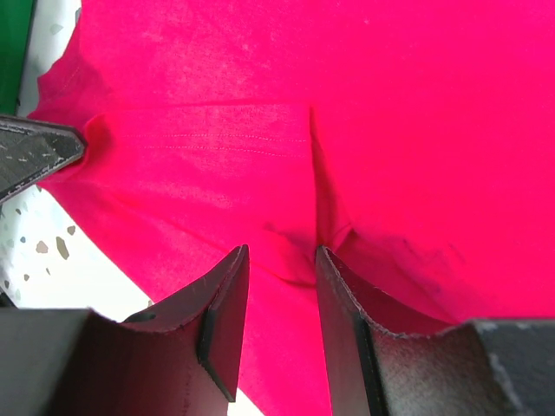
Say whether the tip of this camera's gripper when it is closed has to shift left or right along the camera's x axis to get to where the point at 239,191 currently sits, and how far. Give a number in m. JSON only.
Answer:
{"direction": "left", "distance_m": 0.021}

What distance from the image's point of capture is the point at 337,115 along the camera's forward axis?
0.15 m

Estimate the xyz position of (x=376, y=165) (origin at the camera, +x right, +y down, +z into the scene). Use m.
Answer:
(0.038, -0.020, 0.142)

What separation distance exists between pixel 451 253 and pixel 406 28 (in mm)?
89

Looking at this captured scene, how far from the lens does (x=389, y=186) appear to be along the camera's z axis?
0.14m

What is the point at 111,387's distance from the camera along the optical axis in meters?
0.04

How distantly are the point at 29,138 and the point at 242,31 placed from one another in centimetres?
11.5

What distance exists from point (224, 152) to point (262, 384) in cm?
13.4

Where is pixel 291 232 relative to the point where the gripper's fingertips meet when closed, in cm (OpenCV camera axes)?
(0.5, -0.9, 1.4)

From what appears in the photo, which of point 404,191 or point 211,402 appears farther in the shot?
point 404,191

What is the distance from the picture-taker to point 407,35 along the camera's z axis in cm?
12.6

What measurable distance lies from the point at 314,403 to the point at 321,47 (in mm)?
177

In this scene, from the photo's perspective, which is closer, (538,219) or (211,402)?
(211,402)

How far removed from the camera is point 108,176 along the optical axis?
0.687 ft

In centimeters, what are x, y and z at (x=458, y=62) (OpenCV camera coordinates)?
(6.3, -5.4, 12.1)

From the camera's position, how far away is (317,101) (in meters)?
0.15

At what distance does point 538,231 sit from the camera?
12.1 cm

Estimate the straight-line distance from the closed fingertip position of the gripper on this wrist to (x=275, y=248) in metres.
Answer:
0.02

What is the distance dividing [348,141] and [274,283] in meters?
0.08

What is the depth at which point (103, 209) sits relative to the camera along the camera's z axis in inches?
9.07

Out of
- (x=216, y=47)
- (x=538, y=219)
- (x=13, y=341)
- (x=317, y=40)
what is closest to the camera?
(x=13, y=341)

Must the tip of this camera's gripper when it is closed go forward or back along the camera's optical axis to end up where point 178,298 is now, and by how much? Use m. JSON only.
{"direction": "back", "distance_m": 0.062}

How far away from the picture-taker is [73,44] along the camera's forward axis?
217 mm

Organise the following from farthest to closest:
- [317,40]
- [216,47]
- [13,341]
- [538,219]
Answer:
[216,47] → [317,40] → [538,219] → [13,341]

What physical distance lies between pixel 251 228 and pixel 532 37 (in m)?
0.13

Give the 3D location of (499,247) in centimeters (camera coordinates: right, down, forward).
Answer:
(8.2, 1.3, 12.8)

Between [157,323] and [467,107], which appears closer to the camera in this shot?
[157,323]
